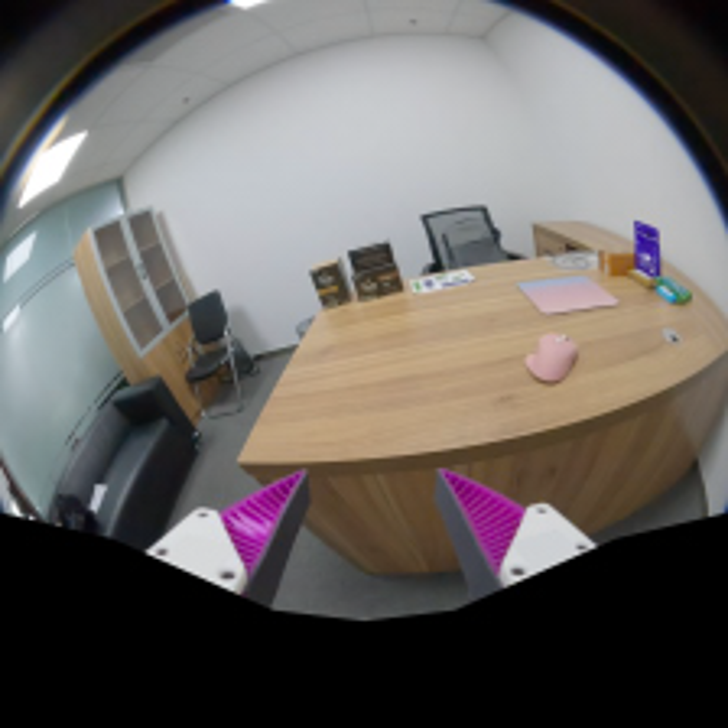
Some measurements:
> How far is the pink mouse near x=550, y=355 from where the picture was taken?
38.6 centimeters
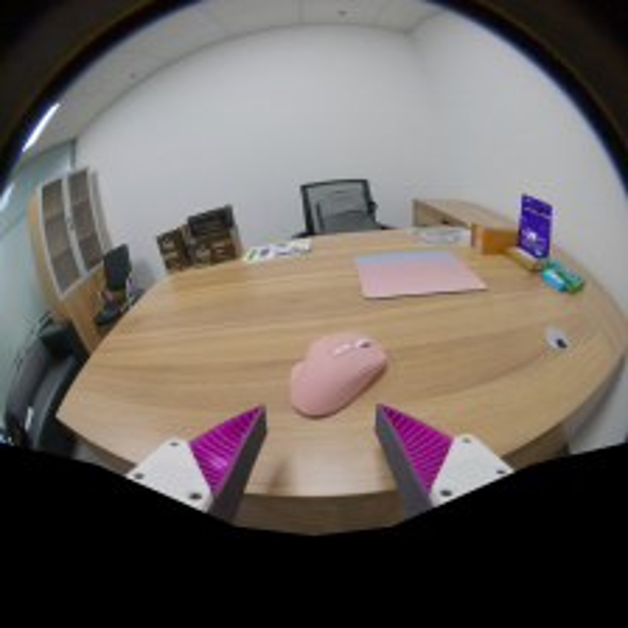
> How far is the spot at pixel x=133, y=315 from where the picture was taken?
51.7 centimeters
